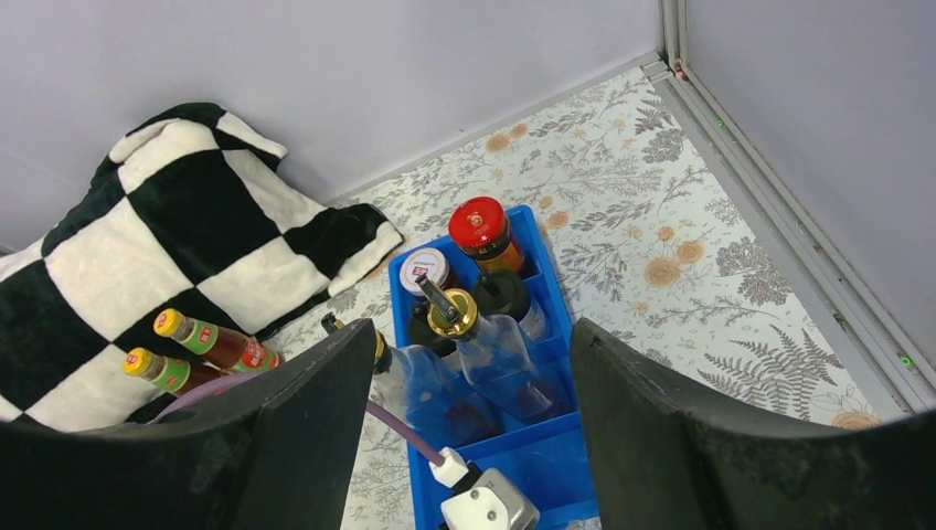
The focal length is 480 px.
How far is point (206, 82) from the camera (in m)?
0.682
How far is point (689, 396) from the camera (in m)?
0.085
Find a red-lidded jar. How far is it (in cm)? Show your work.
Position in the image: (479, 223)
Edges: (465, 253), (511, 230)
Apparent span = sqrt((511 - 465)^2 + (253 - 230)^2) = 51 px
Real span ≈ 5.7 cm
Depth = focal length * real span / apparent span = 480 * 5.7 / 51 = 53.6 cm
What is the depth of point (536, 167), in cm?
72.7
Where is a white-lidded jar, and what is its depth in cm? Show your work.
Position in the image: (427, 262)
Edges: (398, 278), (450, 265)
Apparent span = sqrt((450 - 398)^2 + (278 - 265)^2) = 54 px
Real span ≈ 6.7 cm
Depth = focal length * real span / apparent span = 480 * 6.7 / 54 = 59.6 cm
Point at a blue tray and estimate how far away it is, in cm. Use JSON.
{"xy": [538, 455], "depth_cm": 51.5}
